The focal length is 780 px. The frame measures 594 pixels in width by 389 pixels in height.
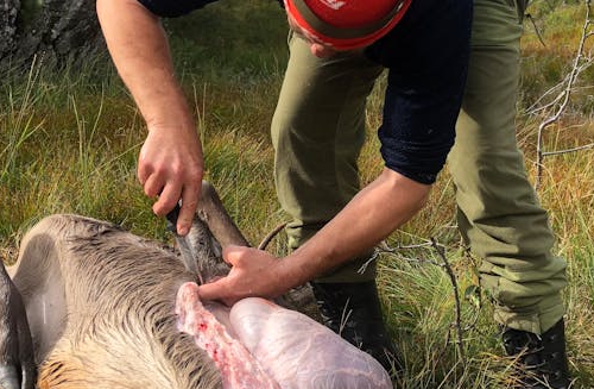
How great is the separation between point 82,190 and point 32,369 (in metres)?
1.53

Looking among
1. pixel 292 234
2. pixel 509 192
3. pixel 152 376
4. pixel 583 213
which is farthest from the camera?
pixel 583 213

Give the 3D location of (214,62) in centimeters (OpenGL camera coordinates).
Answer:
(-75, 121, -726)

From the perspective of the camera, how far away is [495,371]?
8.55 ft

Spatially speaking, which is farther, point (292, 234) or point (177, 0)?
point (292, 234)

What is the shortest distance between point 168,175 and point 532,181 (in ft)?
8.22

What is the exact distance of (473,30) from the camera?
251 cm

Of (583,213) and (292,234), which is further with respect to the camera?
(583,213)

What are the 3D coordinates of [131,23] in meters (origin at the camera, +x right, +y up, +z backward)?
(-0.45, 0.47, -2.20)

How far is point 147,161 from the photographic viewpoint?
2.18 m

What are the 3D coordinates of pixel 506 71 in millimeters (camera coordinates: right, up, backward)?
(701, 410, -2537)

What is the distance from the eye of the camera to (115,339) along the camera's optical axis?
82.4 inches

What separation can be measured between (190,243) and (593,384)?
58.1 inches

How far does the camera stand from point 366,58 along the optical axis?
2.49 m

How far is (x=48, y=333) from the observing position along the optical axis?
2295 mm

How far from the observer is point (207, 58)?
7.34 m

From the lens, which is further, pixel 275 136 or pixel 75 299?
pixel 275 136

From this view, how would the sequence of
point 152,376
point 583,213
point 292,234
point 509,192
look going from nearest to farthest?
point 152,376 → point 509,192 → point 292,234 → point 583,213

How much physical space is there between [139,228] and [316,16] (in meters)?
2.09

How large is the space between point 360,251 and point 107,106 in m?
3.16

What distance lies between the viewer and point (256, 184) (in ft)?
13.8

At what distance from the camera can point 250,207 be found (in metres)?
3.84

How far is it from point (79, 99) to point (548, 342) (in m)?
3.47
